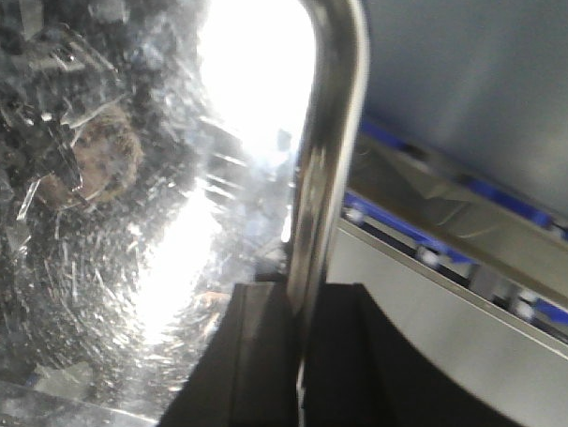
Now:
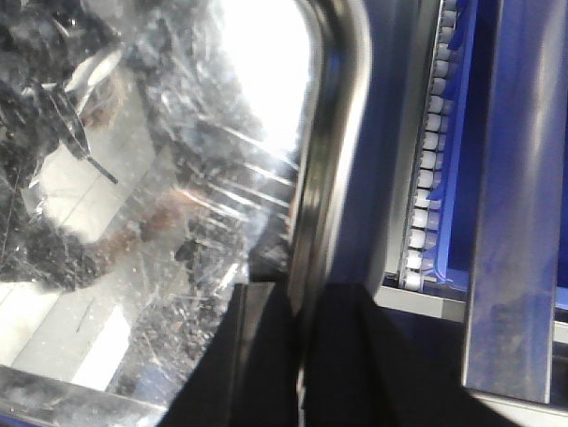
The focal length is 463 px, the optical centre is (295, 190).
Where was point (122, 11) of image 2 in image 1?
[129, 16]
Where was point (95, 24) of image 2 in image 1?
[100, 28]
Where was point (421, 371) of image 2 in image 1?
on the gripper
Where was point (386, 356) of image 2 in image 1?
on the gripper
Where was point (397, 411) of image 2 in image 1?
on the gripper
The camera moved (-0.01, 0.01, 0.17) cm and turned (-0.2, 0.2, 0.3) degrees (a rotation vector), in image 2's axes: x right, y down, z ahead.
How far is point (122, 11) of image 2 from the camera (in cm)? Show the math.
Match in image 1: (129, 16)
Lens distortion: small
With the camera's turn undone = (129, 16) rotated by (0.2, -0.2, -0.3) degrees = (126, 15)
Parallax in x = 126 − 122 = 4 px, too small to triangulate
Depth ≈ 12.8 cm
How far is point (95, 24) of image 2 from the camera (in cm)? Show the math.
Match in image 1: (100, 28)
Lens distortion: small
With the camera's turn undone = (100, 28) rotated by (0.2, -0.2, -0.3) degrees = (97, 27)
Parallax in y = 27 − 24 = 3 px, too small to triangulate
Depth ≈ 13.2 cm
